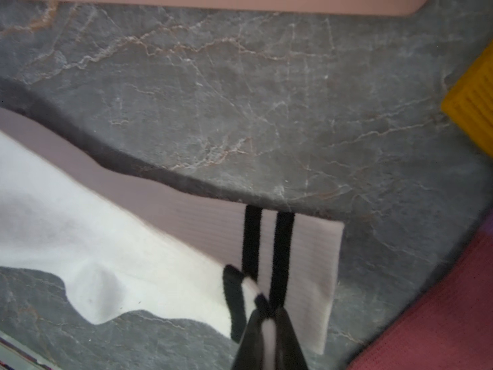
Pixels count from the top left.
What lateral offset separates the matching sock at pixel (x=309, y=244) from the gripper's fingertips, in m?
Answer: I'd say 0.022 meters right.
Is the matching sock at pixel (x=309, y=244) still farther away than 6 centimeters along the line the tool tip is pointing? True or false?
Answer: false
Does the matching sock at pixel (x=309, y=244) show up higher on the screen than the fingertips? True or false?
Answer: True.
